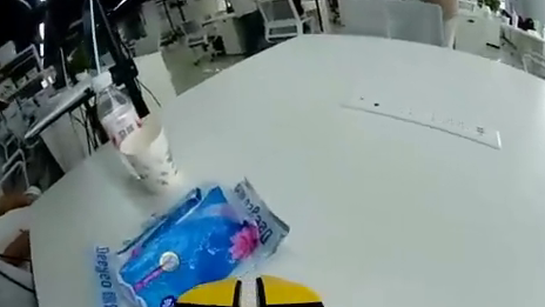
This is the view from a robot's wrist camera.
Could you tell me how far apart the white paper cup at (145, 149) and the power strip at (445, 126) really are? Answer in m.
0.449 m
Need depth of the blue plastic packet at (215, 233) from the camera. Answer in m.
0.236 m
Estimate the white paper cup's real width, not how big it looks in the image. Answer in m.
0.055 m
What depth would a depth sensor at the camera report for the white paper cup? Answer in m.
0.292 m
